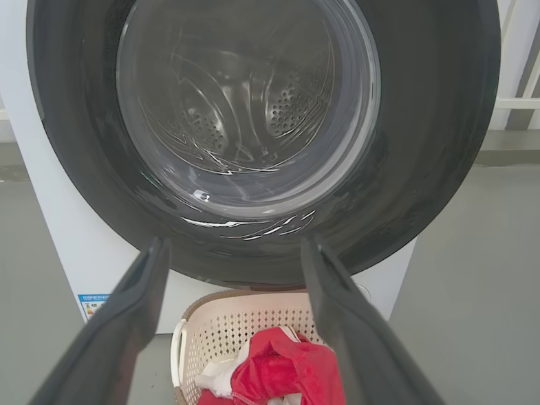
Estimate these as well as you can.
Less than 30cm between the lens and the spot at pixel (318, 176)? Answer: No.
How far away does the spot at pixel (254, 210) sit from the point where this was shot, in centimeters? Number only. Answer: 50.6
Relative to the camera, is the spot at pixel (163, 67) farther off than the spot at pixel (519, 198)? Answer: No.
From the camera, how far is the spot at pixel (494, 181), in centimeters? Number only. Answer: 137.1
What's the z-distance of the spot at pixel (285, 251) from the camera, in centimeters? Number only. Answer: 50.8
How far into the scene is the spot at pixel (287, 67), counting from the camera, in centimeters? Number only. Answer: 46.1
